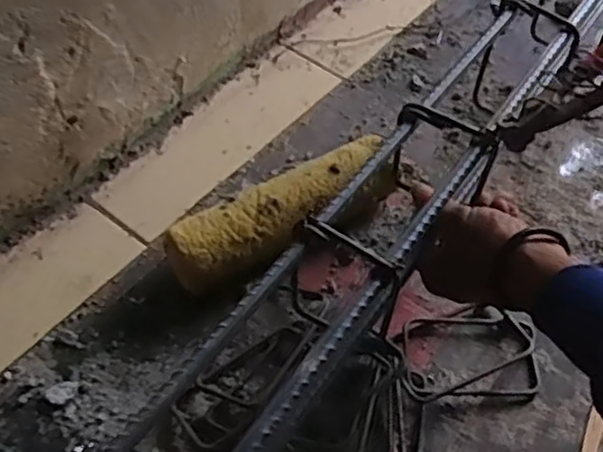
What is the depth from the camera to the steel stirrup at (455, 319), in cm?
57.5
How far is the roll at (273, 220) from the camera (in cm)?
62.2
